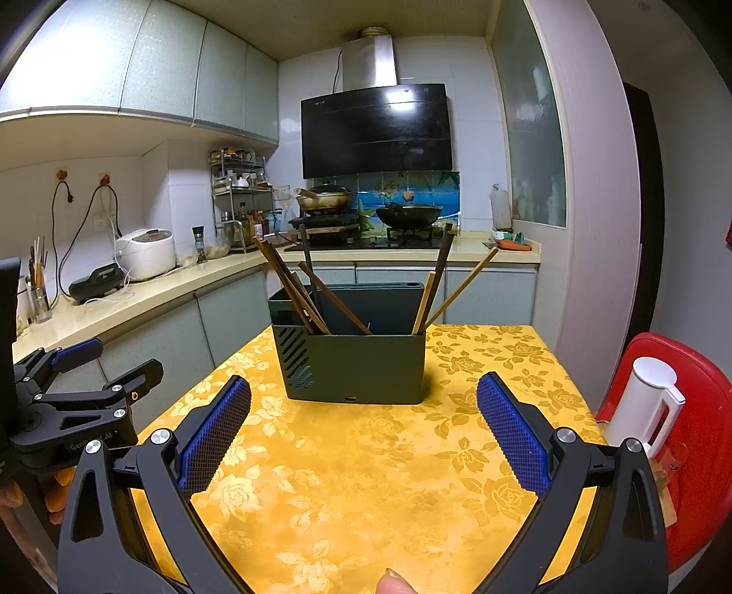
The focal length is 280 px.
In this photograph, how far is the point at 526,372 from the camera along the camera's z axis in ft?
1.396

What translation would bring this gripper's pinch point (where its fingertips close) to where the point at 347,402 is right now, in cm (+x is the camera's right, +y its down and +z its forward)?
(-2.5, 11.7, 27.3)

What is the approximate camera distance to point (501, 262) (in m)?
1.001

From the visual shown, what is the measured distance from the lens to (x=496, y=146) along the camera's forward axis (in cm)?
131.1

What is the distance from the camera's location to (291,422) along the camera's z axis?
0.361 m

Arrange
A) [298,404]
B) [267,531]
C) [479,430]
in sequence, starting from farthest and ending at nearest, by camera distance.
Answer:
1. [298,404]
2. [479,430]
3. [267,531]

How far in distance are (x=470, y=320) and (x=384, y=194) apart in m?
0.899

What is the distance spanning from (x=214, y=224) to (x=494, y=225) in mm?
1549

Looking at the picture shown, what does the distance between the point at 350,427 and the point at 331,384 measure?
7.2 cm

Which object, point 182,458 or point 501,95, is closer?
point 182,458

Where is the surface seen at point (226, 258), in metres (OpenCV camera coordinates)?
(-0.657, -0.199, 1.235)

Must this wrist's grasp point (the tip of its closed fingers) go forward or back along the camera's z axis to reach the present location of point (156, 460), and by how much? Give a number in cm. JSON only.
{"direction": "back", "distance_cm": 7.4}

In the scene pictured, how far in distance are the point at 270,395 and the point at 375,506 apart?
26.3 centimetres

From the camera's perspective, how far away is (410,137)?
131.2 centimetres

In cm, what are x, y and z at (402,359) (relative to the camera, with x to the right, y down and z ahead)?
(5.2, 7.8, 36.7)

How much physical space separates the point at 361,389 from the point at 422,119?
4.709 feet

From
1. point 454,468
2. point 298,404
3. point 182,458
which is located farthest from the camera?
point 298,404

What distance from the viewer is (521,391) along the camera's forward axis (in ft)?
1.246

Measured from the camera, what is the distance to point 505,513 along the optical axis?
0.193 m

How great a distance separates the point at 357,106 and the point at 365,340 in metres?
1.482

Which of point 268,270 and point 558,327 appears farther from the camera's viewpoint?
point 268,270

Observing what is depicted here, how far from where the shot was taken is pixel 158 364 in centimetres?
15.4

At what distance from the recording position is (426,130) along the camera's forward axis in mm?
1278

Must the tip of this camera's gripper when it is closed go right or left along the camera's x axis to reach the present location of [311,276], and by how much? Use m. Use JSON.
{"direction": "left", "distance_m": 0.062}

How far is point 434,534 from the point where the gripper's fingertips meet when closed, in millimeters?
202

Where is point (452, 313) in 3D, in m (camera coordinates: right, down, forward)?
(0.363, 0.055, 1.116)

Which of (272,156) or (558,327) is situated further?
(272,156)
